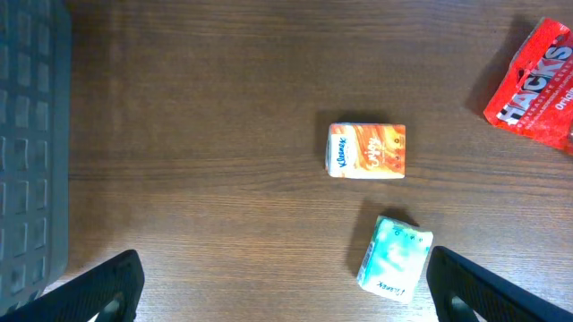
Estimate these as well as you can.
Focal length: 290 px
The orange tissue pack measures 5.5 centimeters across.
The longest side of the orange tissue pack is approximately 7.7 centimeters.
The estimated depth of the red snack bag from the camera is 29.0 centimeters.
